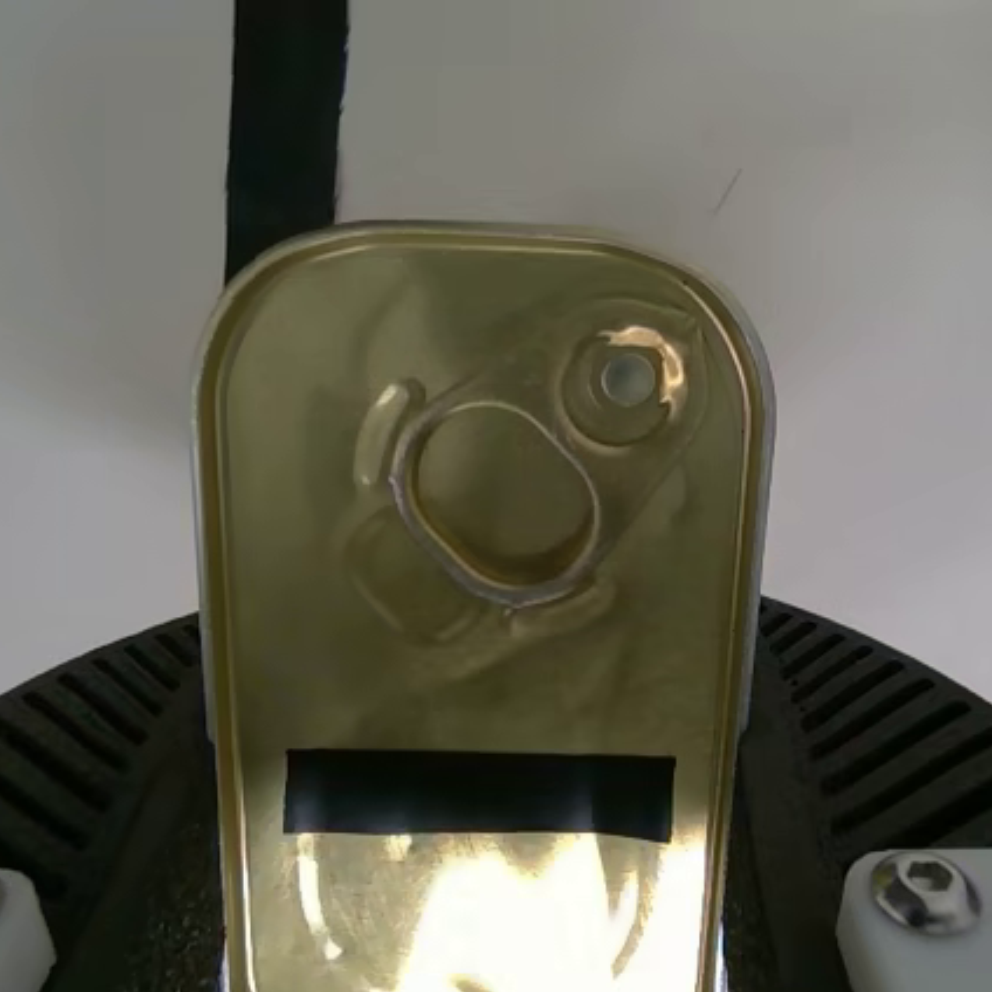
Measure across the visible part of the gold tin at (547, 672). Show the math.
Physical span ≈ 5.3 cm
Edges: (207, 672), (749, 672)
Apparent span = 749 - 207 = 542 px
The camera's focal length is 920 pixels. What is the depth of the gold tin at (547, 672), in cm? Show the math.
Distance = focal length × physical span / apparent span = 920 × 5.3 / 542 = 9.0 cm
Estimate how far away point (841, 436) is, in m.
0.18
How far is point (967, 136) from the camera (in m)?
0.18
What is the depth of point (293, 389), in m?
0.08
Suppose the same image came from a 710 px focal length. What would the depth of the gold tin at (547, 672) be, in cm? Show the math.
Distance = focal length × physical span / apparent span = 710 × 5.3 / 542 = 6.9 cm
